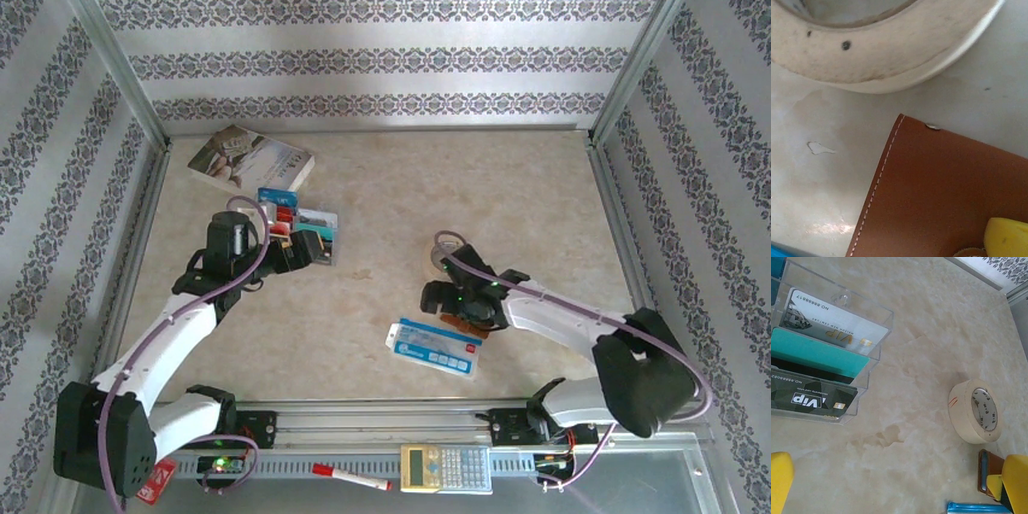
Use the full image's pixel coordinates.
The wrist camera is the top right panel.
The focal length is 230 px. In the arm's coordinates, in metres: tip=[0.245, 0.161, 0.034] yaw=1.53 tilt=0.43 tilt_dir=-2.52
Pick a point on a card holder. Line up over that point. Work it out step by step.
Card holder: at (963, 199)
Where the gripper would land: (887, 212)
Offset right in the image: about 0.035 m
Offset up in the image: about 0.008 m
Image right, in the arm's axes = (cos(yaw), sin(yaw)) = (cos(1.53), sin(1.53)) = (0.041, 0.999)
Image up, in the arm's axes = (-sin(yaw), cos(yaw)) = (-0.999, 0.041)
Move = offset right * image right + offset up * image up = 0.035 * (0.041, 0.999) + 0.008 * (-0.999, 0.041) = (-0.007, 0.035) m
Target = tip + move = (0.245, 0.161) + (-0.007, 0.035) = (0.238, 0.196) m
Distance to move = sqrt((-0.007)^2 + 0.035^2) = 0.036 m
Lined up before the move (within 0.02 m)? 0.036 >= 0.02, so no
